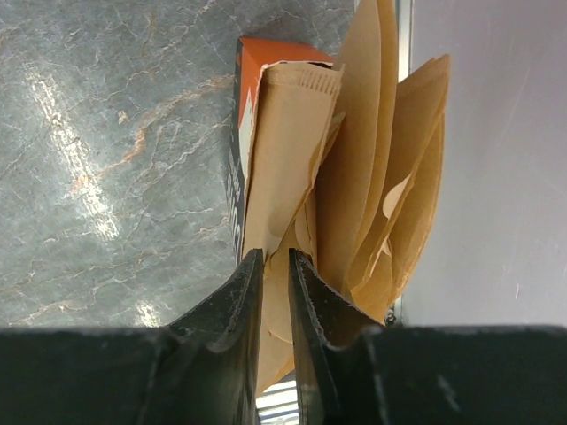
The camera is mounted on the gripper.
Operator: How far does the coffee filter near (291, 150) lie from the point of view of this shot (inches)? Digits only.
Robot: 5.5
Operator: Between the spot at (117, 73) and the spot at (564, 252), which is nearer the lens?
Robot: spot at (564, 252)
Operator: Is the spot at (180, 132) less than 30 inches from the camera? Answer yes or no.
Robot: yes
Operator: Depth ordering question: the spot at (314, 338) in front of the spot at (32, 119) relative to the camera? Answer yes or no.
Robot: yes
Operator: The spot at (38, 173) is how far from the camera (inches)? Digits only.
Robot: 11.8
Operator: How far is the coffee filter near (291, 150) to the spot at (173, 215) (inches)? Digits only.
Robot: 8.7
